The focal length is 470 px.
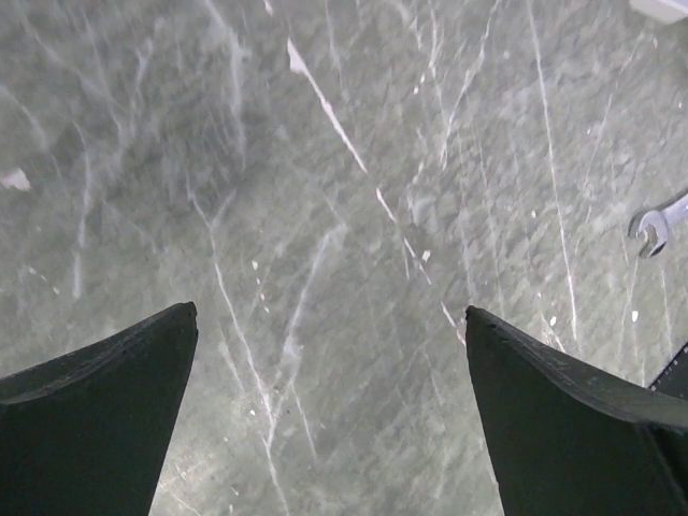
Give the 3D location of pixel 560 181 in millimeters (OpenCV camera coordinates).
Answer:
(188, -66, 399)

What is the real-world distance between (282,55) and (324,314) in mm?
173

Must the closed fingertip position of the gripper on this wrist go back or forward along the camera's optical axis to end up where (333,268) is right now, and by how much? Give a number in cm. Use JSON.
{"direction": "forward", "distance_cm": 17.0}

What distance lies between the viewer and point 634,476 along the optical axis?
0.06m

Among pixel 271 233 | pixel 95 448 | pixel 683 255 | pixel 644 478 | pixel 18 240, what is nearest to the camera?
pixel 644 478

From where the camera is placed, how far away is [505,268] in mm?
377

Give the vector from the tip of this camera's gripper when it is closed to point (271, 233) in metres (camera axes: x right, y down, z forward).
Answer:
(-0.042, -0.034, 0.153)

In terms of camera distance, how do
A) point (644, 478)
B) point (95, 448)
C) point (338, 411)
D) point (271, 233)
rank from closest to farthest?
point (644, 478) → point (95, 448) → point (271, 233) → point (338, 411)

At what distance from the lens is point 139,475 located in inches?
4.33

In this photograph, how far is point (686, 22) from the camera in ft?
1.51

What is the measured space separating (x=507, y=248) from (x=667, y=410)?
32.1 centimetres

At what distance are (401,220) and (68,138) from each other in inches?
8.47

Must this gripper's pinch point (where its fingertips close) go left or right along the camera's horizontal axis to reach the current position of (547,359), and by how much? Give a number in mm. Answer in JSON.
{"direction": "right", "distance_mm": 48}

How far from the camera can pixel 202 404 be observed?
0.29m

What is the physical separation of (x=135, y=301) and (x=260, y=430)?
11.4 centimetres

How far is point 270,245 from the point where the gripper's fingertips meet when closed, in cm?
16.1

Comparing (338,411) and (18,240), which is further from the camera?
(338,411)

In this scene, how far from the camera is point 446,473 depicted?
14.22 inches

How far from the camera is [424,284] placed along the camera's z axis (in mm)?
348

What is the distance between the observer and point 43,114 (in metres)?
0.25

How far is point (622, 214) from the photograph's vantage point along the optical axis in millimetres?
430

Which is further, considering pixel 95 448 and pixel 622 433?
pixel 95 448

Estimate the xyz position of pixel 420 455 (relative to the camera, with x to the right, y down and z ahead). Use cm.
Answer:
(5.9, 15.0, 35.1)

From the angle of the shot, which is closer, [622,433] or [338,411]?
[622,433]

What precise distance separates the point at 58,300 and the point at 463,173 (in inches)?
11.25

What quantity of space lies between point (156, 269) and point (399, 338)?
17.3 cm

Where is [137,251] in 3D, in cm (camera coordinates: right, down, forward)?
(-12.1, -0.4, 27.2)
